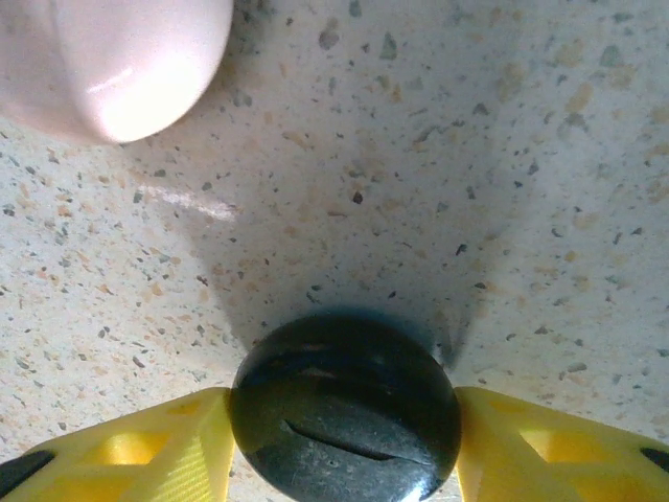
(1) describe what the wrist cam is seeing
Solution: Yellow gripper fingers on either side of a glossy black rounded object with a slit-like mark, with a smooth pale pink object partly in view at the top left, over a speckled surface.
(2) please estimate depth for pixel (268, 417)
Tell me briefly.
Solution: 8.1 centimeters.
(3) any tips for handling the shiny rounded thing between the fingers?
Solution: grip gently, smooth surface may slip
(4) If I'm looking through this camera, how far away is pixel (385, 242)? Tell me briefly.
Solution: The depth is 8.0 centimeters.
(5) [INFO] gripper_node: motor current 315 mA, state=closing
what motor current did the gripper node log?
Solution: 315 mA
(6) Please report the distance between the lens and the pink round disc near (110, 58). Tell me briefly.
Solution: 5.3 centimeters from the camera.
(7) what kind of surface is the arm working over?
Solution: It's a pale speckled surface with grey and tan flecks, like terrazzo or a stone-look countertop.
